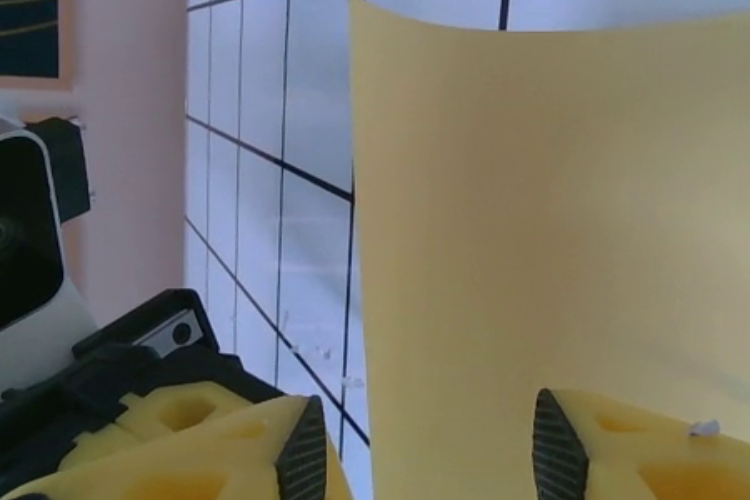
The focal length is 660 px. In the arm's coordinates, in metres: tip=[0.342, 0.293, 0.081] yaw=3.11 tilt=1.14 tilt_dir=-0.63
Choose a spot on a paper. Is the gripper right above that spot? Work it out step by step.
Paper: at (685, 219)
Spot straight below the gripper: (742, 371)
Offset right in the image ≈ -0.011 m
Offset up in the image ≈ 0.030 m
Image right, in the arm's axes = (cos(yaw), sin(yaw)) = (cos(3.11), sin(3.11)) = (-1.000, 0.032)
Image up, in the arm's axes = (-sin(yaw), cos(yaw)) = (-0.032, -1.000)
Move = offset right × image right + offset up × image up = -0.011 × (-1.000, 0.032) + 0.030 × (-0.032, -1.000) = (0.010, -0.030) m
New position = tip + move = (0.342, 0.293) + (0.010, -0.030) = (0.352, 0.263) m
Distance to move = √(0.010² + (-0.030)²) = 0.032 m
Lined up (within 0.02 m)? 0.032 ≥ 0.02, so no
